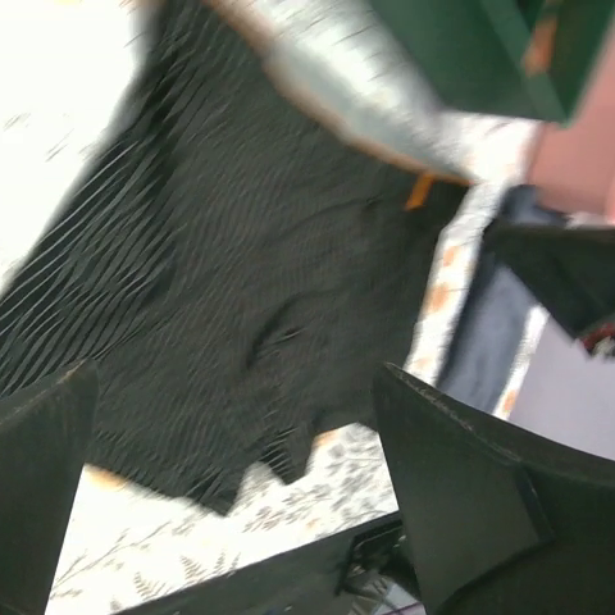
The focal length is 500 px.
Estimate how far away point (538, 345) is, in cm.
73.5
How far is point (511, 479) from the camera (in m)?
0.074
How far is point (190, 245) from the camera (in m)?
0.257
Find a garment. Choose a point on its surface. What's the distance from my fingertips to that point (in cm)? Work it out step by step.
Where the fingertips would meet: at (233, 373), depth ≈ 14.9 cm
Garment: at (236, 263), depth ≈ 28.3 cm
Forward = object depth - fingertip depth = 28.3 - 14.9 = 13.4 cm
Right of the fingertips ≈ 0.0 cm
Down from the fingertips ≈ -4.5 cm
Straight-line distance = √(forward² + right² + down²) = √(13.4² + 0.0² + (-4.5)²) = 14.1 cm
